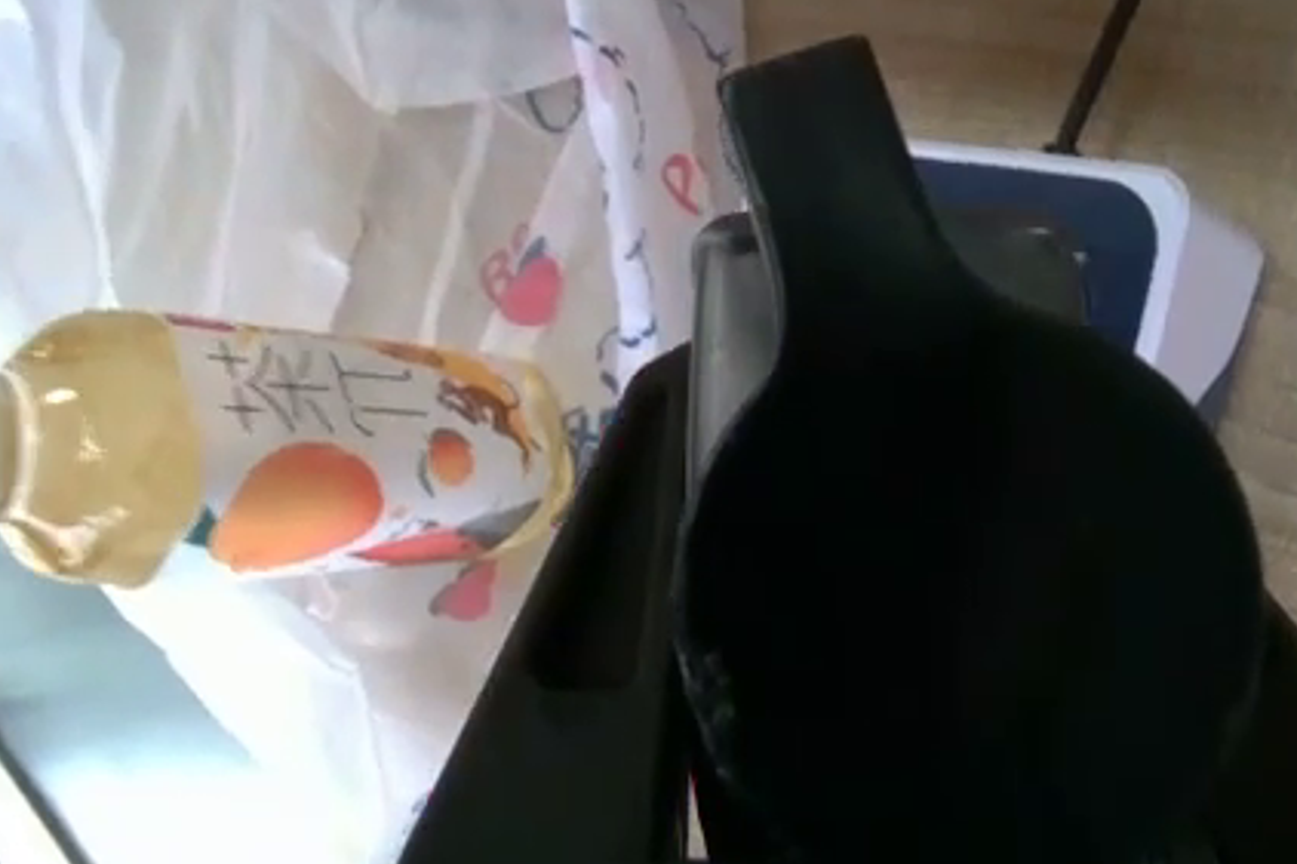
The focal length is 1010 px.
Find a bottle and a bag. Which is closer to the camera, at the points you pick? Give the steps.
Bottle: pixel (284, 450), depth ≈ 24.8 cm
Bag: pixel (302, 109), depth ≈ 36.8 cm
Depths: 24.8 < 36.8
Closer to the camera: bottle
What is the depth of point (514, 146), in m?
0.353
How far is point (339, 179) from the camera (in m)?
0.388
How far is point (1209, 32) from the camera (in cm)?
22.0
